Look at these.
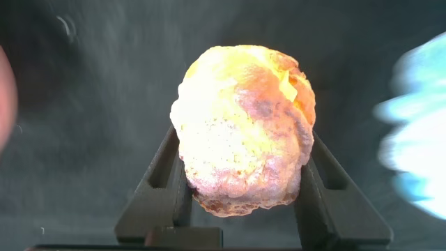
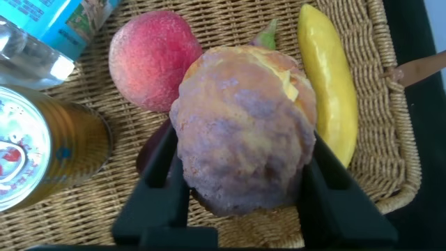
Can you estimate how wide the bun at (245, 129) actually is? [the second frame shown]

About 2.6 in.

